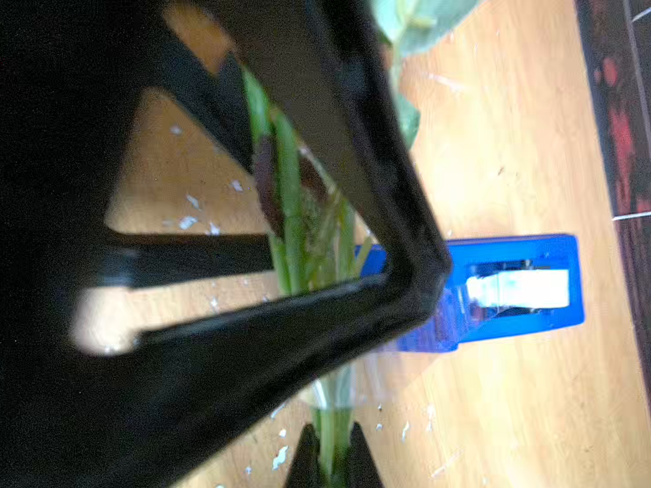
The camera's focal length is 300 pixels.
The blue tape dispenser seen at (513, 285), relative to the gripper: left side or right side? Easy: right.
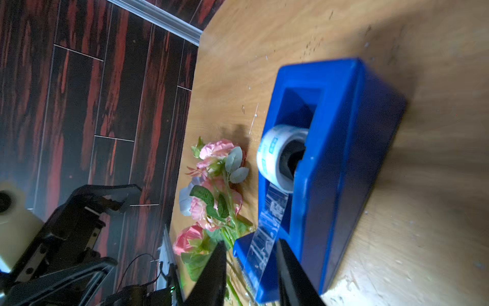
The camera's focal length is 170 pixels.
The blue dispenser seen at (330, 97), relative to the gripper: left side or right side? Easy: right.
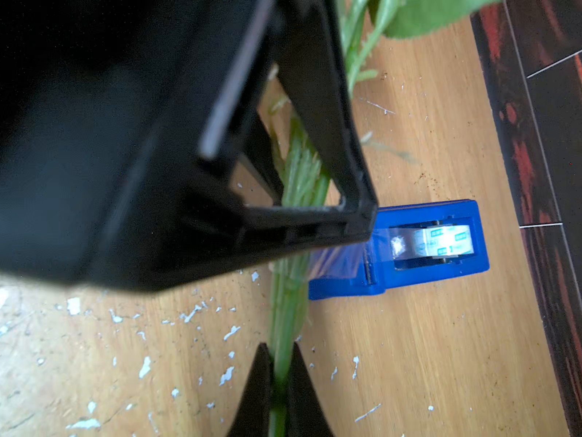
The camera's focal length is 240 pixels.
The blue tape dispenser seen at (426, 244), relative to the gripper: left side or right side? Easy: right.
